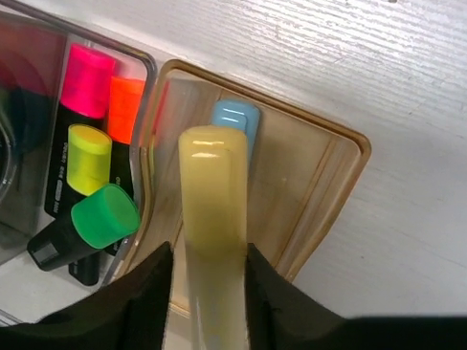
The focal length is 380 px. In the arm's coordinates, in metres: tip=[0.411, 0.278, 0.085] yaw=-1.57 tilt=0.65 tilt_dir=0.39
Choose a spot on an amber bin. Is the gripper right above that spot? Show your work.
Amber bin: pixel (329, 166)
Going straight down, the gripper lands at: (208, 252)
Offset right in the image ≈ 0.042 m
Offset up in the image ≈ 0.025 m
Image right, in the arm's axes = (cos(yaw), sin(yaw)) = (cos(-1.57), sin(-1.57)) = (0.001, -1.000)
Image up, in the arm's axes = (-sin(yaw), cos(yaw)) = (1.000, 0.001)
Move = offset right × image right + offset up × image up = 0.042 × (0.001, -1.000) + 0.025 × (1.000, 0.001) = (0.025, -0.042) m
Goal = tip + move = (0.411, 0.278) + (0.025, -0.042) = (0.436, 0.236) m
Distance to move = √(0.025² + (-0.042)²) = 0.049 m
Lined up (within 0.02 m)? 0.049 ≥ 0.02, so no
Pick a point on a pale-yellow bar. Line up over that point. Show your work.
Pale-yellow bar: pixel (212, 214)
Going straight down, the gripper lands at: (208, 252)
Offset right in the image ≈ 0.005 m
Offset up in the image ≈ 0.019 m
Image right, in the arm's axes = (cos(yaw), sin(yaw)) = (cos(-1.57), sin(-1.57)) = (0.001, -1.000)
Image up, in the arm's axes = (-sin(yaw), cos(yaw)) = (1.000, 0.001)
Move = offset right × image right + offset up × image up = 0.005 × (0.001, -1.000) + 0.019 × (1.000, 0.001) = (0.019, -0.005) m
Goal = tip + move = (0.411, 0.278) + (0.019, -0.005) = (0.430, 0.273) m
Distance to move = √(0.019² + (-0.005)²) = 0.01965 m
Already lined up (within 0.02 m)? 0.01965 < 0.02, so yes
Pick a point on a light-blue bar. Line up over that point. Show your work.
Light-blue bar: pixel (234, 116)
Going straight down, the gripper lands at: (208, 252)
Offset right in the image ≈ -0.004 m
Offset up in the image ≈ 0.050 m
Image right, in the arm's axes = (cos(yaw), sin(yaw)) = (cos(-1.57), sin(-1.57)) = (0.001, -1.000)
Image up, in the arm's axes = (-sin(yaw), cos(yaw)) = (1.000, 0.001)
Move = offset right × image right + offset up × image up = -0.004 × (0.001, -1.000) + 0.050 × (1.000, 0.001) = (0.050, 0.004) m
Goal = tip + move = (0.411, 0.278) + (0.050, 0.004) = (0.461, 0.282) m
Distance to move = √(0.050² + 0.004²) = 0.050 m
Already lined up (within 0.02 m)? 0.050 ≥ 0.02, so no
